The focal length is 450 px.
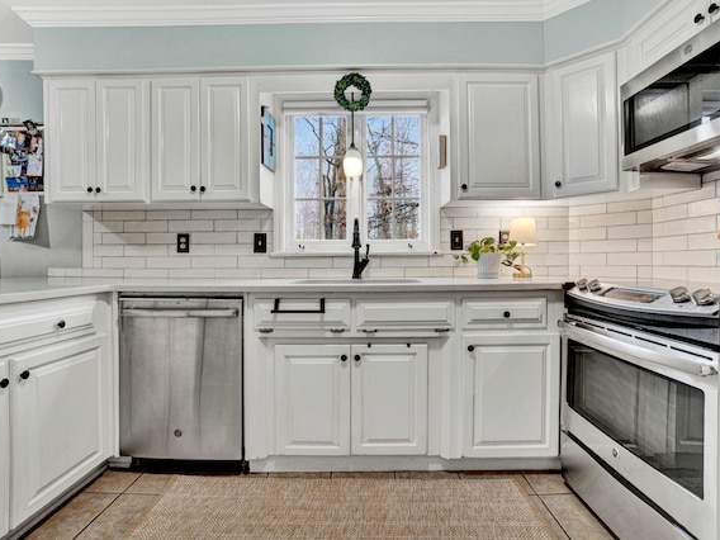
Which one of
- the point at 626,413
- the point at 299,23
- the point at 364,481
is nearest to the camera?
the point at 626,413

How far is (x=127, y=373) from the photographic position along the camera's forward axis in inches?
85.6

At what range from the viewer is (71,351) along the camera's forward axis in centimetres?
192

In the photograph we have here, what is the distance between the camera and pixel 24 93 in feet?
9.28

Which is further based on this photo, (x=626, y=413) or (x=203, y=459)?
(x=203, y=459)

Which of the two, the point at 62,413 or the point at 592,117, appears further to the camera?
the point at 592,117

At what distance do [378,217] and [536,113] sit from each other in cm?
108

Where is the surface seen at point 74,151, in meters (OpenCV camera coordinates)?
(-1.56, -0.65, 2.50)

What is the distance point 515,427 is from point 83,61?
2.96m

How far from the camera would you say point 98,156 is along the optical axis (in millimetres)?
2490

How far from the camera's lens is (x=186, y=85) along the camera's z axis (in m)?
2.48

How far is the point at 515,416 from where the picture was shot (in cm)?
213

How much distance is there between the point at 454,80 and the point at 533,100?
438 mm

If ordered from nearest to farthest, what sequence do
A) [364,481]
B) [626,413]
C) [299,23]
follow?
[626,413] → [364,481] → [299,23]

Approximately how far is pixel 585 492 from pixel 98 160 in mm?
2892

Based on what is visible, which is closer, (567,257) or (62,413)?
(62,413)

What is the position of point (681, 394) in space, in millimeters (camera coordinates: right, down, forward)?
(984, 382, 1371)

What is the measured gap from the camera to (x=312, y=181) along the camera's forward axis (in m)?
2.89

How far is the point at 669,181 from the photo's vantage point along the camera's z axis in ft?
6.64

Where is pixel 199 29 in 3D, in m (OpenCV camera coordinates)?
(-0.88, -1.32, 2.50)

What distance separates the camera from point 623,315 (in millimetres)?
1631

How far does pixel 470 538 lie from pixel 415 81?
220 cm

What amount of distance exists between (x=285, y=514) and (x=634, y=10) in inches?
106
